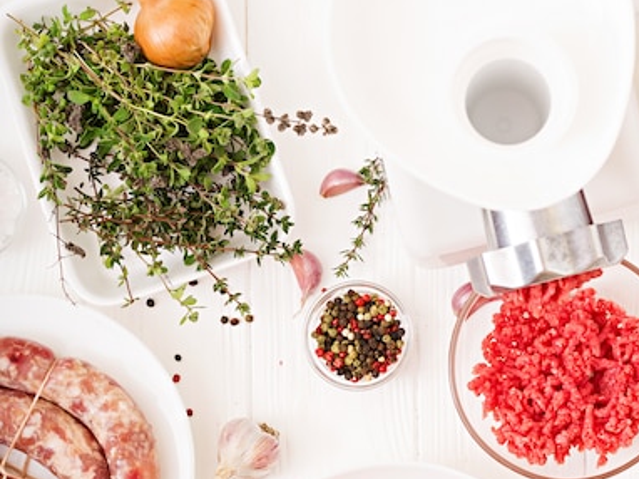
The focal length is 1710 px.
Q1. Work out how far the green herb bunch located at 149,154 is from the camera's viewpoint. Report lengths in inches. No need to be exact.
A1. approx. 46 in

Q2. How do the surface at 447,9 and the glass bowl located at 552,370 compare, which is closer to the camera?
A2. the surface at 447,9

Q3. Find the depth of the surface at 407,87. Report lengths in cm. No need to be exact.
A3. approx. 96 cm

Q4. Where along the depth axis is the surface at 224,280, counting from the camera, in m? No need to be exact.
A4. approx. 1.22 m

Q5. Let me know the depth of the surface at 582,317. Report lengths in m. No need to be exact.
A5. approx. 1.12 m

